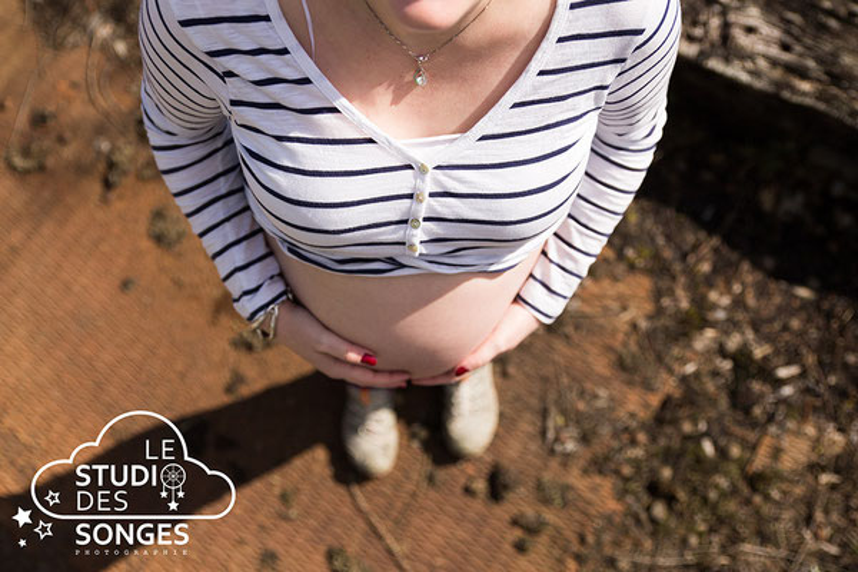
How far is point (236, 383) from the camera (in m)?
2.140
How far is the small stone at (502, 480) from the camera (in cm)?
212.3
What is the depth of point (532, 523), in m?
2.098
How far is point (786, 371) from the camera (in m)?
2.332
